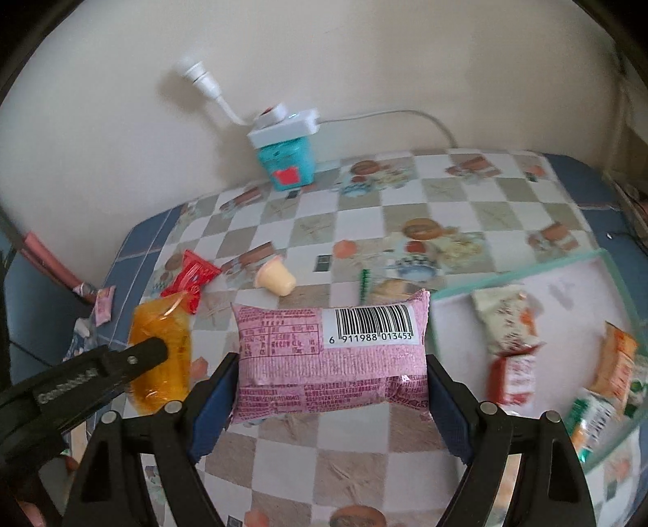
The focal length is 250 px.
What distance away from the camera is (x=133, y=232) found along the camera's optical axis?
1.925ft

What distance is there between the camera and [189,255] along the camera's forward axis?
0.352 m

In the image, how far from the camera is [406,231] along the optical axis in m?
0.307

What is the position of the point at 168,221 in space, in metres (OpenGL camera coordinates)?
(-0.380, 0.110, -0.525)

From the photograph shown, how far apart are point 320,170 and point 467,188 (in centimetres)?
26.0

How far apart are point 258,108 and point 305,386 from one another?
44.6 centimetres

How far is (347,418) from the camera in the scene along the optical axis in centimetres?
19.8

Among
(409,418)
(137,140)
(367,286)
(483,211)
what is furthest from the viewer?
(137,140)

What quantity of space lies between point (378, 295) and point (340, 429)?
0.136 metres

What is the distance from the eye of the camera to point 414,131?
38.8 centimetres

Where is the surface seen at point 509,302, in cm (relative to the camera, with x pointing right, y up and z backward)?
(18.3, -3.4, -19.6)

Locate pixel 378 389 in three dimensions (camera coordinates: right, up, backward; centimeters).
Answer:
(2.1, -4.6, -8.4)

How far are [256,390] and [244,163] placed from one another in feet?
1.589

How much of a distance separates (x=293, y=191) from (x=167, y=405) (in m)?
0.405

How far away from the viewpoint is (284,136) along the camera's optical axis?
1.176ft

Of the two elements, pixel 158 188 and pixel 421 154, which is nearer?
pixel 421 154

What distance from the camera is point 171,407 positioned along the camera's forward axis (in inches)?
2.48

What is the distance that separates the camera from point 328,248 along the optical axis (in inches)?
12.79

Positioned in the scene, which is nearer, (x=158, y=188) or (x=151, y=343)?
(x=151, y=343)

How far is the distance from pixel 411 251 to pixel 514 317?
0.142 m

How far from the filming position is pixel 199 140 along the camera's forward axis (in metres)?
0.422

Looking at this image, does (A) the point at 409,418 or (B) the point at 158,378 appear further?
(A) the point at 409,418

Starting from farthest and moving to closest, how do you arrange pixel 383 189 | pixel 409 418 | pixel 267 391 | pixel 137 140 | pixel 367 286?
1. pixel 137 140
2. pixel 383 189
3. pixel 367 286
4. pixel 409 418
5. pixel 267 391
